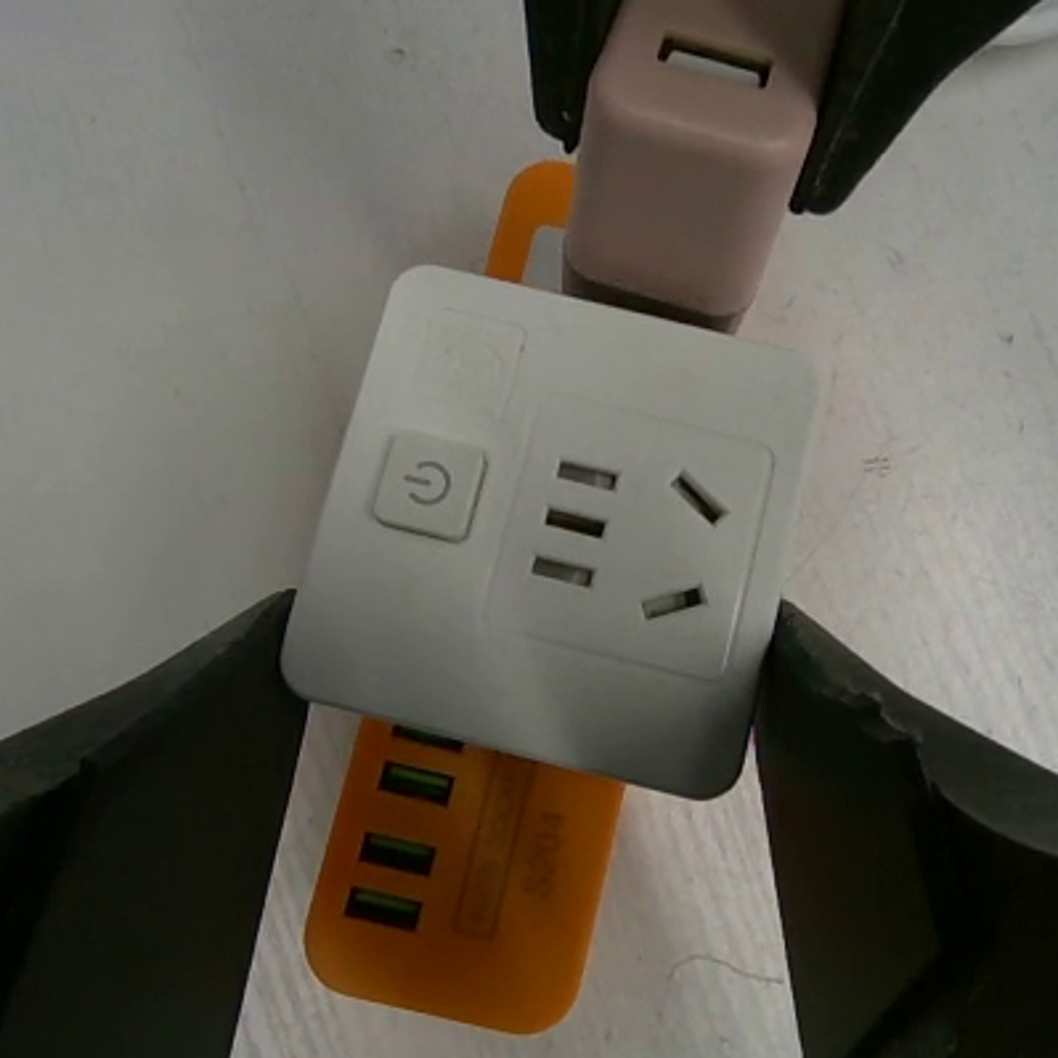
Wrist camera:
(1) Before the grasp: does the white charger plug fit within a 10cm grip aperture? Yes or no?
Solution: Yes.
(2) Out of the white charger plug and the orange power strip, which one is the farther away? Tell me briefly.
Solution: The more distant is the orange power strip.
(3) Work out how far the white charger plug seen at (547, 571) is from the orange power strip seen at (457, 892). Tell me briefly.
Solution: They're about 6.9cm apart.
